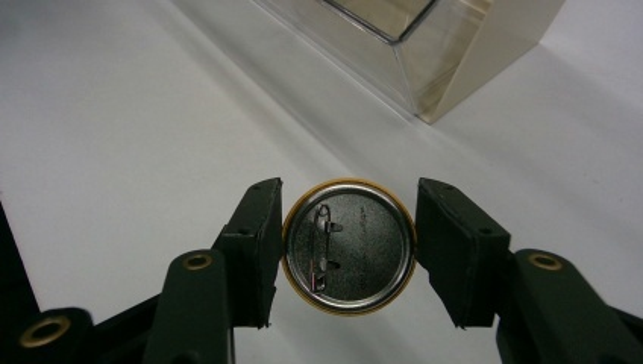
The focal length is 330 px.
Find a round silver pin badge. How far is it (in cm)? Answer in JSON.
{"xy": [349, 231], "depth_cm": 8.9}
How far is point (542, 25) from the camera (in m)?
0.229
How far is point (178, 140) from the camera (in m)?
0.206
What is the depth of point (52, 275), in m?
0.163
